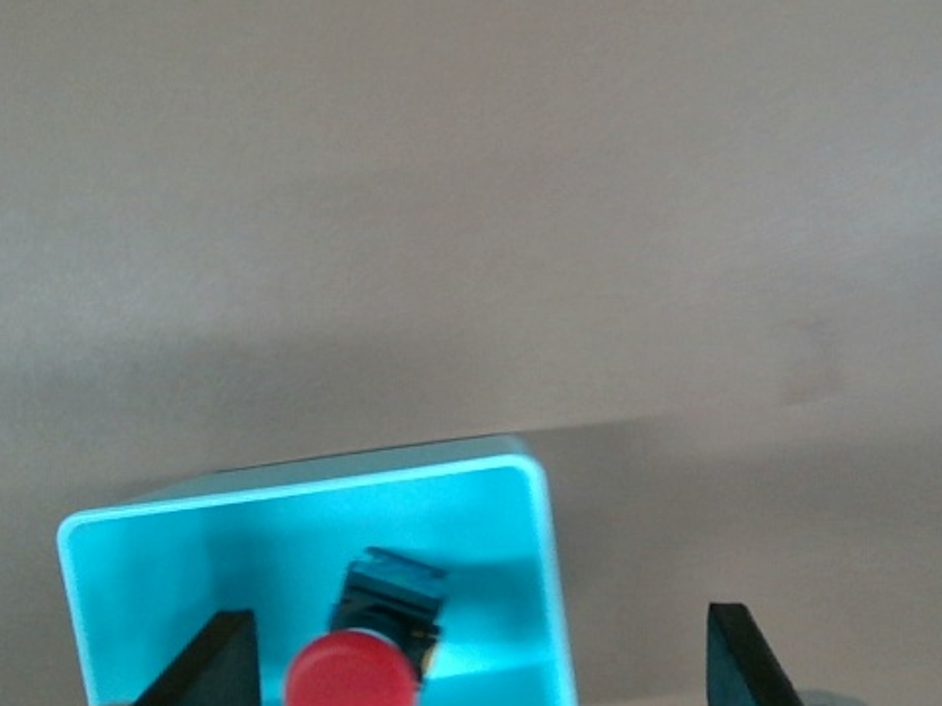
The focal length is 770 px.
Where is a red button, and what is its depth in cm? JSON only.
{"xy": [353, 691], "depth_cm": 21.2}
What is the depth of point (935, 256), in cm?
28.8
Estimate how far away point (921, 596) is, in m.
0.301
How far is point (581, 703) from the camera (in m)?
0.306
